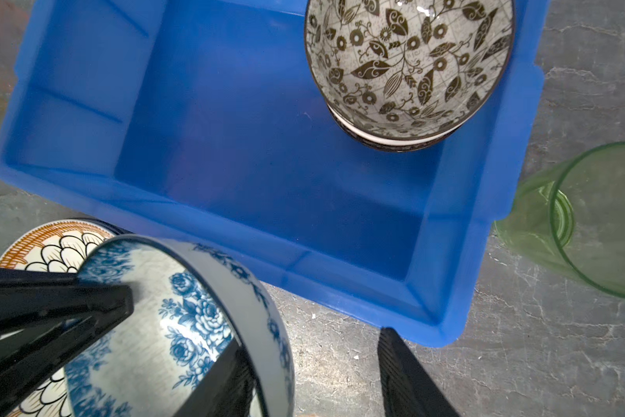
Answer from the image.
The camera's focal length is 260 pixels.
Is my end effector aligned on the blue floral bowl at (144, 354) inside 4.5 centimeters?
No
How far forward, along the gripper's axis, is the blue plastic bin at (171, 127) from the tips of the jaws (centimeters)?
23.3 centimeters
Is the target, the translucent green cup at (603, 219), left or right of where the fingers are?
Right
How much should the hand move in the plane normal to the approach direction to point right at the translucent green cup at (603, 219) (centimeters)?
Right: 24.9 centimeters, down: 2.9 centimeters
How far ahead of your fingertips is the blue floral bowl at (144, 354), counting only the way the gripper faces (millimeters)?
33 millimeters
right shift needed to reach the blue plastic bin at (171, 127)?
No
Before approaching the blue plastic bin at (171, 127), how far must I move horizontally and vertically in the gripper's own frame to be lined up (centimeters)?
Left: 15.8 centimeters, up: 2.2 centimeters
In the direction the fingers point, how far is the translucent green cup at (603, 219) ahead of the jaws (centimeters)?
13.0 centimeters
